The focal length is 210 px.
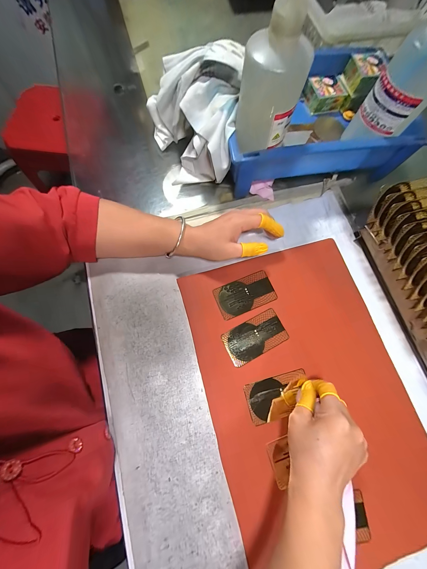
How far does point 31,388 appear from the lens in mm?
176

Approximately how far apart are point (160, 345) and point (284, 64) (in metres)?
0.355

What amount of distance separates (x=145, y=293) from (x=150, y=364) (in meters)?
0.099

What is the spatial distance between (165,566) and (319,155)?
539 mm

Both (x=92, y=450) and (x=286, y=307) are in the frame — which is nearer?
(x=92, y=450)

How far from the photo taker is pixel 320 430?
0.212 m

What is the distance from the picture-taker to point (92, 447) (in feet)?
0.664

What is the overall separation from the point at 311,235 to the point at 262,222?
121mm

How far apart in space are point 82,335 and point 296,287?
0.400 m

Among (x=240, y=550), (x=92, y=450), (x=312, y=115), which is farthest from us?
(x=312, y=115)

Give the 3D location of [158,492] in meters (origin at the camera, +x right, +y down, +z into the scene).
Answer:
(-0.064, 0.243, 0.246)

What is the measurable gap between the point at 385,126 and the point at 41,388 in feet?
1.679

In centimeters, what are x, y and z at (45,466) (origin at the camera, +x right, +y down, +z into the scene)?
(-13.3, 14.4, 16.8)

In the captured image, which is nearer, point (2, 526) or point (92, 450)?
point (2, 526)

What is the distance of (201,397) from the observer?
276 millimetres

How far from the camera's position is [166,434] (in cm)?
26.3

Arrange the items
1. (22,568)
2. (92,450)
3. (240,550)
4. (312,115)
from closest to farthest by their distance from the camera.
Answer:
(22,568)
(92,450)
(240,550)
(312,115)

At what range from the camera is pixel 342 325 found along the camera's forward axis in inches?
12.14

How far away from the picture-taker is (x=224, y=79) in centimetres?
28.8

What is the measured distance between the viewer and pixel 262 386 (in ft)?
0.908

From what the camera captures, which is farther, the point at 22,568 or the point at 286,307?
the point at 286,307

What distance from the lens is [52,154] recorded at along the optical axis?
2.461 feet

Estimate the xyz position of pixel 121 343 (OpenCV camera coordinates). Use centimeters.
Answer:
(-12.5, 8.1, 28.8)
